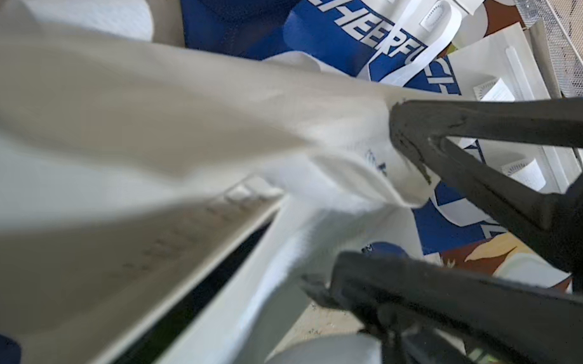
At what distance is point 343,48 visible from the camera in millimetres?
376

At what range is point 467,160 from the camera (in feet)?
0.424

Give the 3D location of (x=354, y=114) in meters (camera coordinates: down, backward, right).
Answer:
(-0.018, -0.117, 0.018)

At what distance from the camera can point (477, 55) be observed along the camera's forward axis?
1.402 ft

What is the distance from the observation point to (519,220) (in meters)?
0.131

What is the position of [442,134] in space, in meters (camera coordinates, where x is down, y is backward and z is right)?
(-0.013, -0.121, 0.046)

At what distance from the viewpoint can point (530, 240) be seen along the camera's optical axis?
0.435ft

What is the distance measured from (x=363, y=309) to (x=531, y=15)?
1.997 ft

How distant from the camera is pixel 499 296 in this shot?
0.078 m

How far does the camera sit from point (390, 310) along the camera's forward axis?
9.2cm

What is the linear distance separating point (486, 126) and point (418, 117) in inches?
0.80

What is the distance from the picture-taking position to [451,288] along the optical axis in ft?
0.268

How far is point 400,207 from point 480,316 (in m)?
0.048

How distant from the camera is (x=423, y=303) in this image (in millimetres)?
84

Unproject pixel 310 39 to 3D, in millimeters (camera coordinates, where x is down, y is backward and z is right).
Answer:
(-118, -367, 19)
